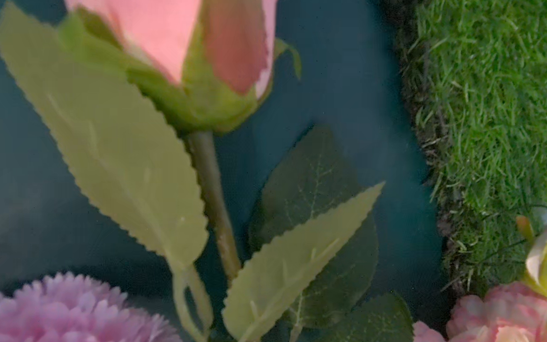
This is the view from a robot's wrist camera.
<question>Which of the two, the spot at (444, 66) or the spot at (40, 156), is further from the camera? Use a full sentence.</question>
<answer>Of the spot at (444, 66) and the spot at (40, 156), the one with the larger depth is the spot at (444, 66).</answer>
<question>Based on this photo, what's the distance between the spot at (366, 175) and the spot at (469, 229) in centimeters? Round it. Use a full sentence.</question>
<answer>The estimated distance from the spot at (469, 229) to the spot at (366, 175) is 6 centimeters.</answer>
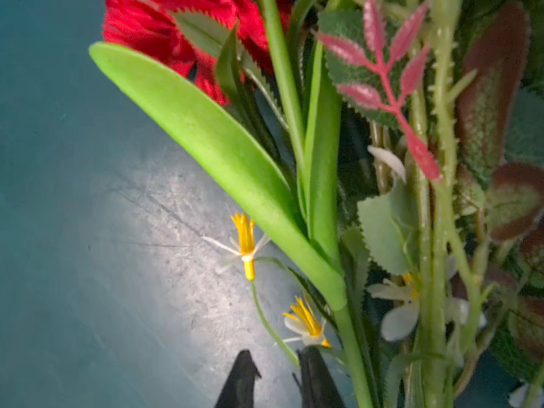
<question>Which of the two, the spot at (185, 190) or the spot at (490, 31), is further from the camera? Use a full sentence.</question>
<answer>Of the spot at (185, 190) and the spot at (490, 31), the one with the larger depth is the spot at (185, 190).</answer>
<question>Based on this photo, what's the distance between the spot at (185, 190) and the small white bloom at (245, 246) in centimeters? Round it. Use a full sentence.</question>
<answer>The estimated distance from the small white bloom at (245, 246) to the spot at (185, 190) is 4 centimeters.</answer>
